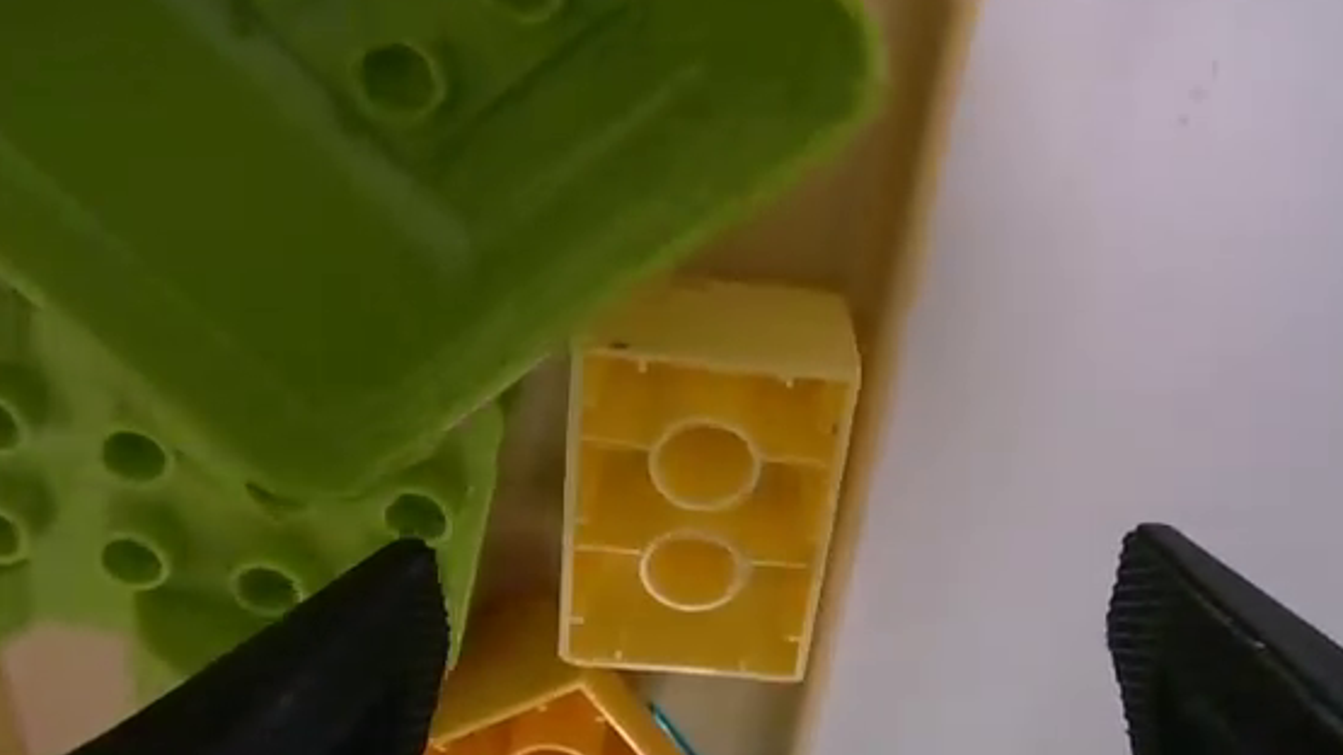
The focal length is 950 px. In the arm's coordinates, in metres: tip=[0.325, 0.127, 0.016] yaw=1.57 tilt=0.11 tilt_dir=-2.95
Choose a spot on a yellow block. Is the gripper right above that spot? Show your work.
Yellow block: pixel (705, 485)
Going straight down, the gripper lands at: (776, 466)
Gap right in the image ≈ -0.009 m
Gap up in the image ≈ -0.003 m
Image right, in the arm's axes = (cos(yaw), sin(yaw)) = (cos(1.57), sin(1.57)) = (0.001, 1.000)
Image up, in the arm's axes = (-sin(yaw), cos(yaw)) = (-1.000, 0.001)
Move = gap right · image right + gap up · image up = -0.009 · (0.001, 1.000) + (-0.003) · (-1.000, 0.001) = (0.003, -0.009) m
Target = tip + move = (0.325, 0.127) + (0.003, -0.009) = (0.328, 0.118) m
Length of the move = √(0.003² + (-0.009)²) = 0.009 m
Lined up (within 0.02 m)? 0.009 < 0.02, so yes
